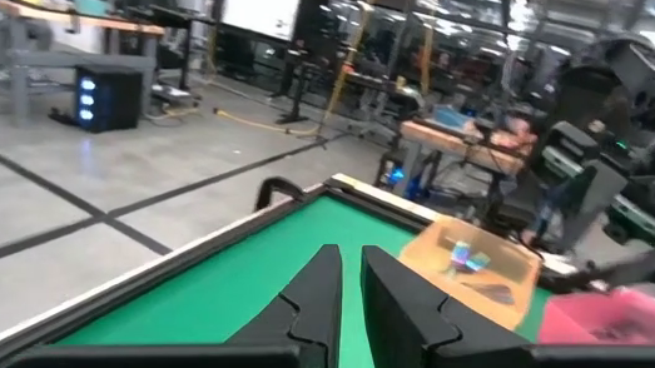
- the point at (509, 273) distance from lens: 0.75 metres
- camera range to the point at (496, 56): 4.13 metres
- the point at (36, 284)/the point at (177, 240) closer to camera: the point at (36, 284)
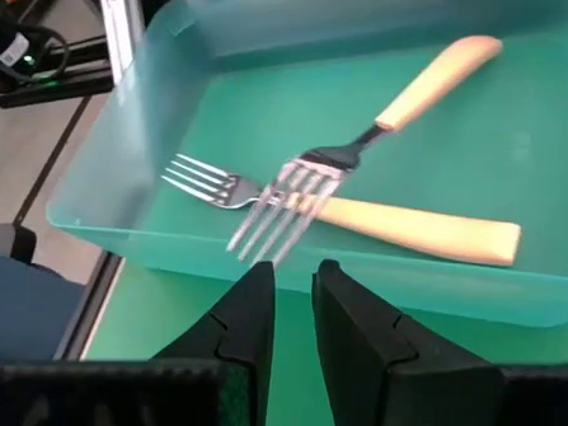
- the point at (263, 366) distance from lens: 0.07 metres
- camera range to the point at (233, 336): 0.07 metres
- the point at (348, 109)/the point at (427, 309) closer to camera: the point at (427, 309)
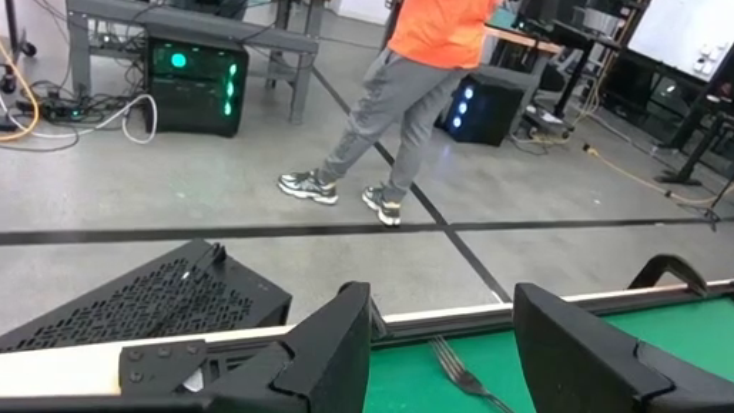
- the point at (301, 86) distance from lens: 2.88 metres
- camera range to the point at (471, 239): 2.33 metres
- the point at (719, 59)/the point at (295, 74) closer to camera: the point at (295, 74)
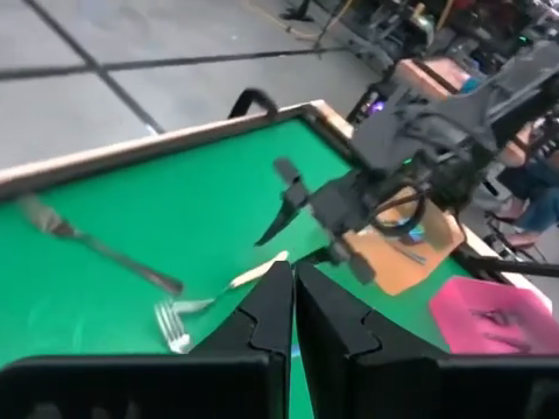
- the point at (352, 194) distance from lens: 0.41 metres
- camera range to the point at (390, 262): 0.69 metres
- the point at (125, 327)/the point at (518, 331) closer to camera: the point at (125, 327)
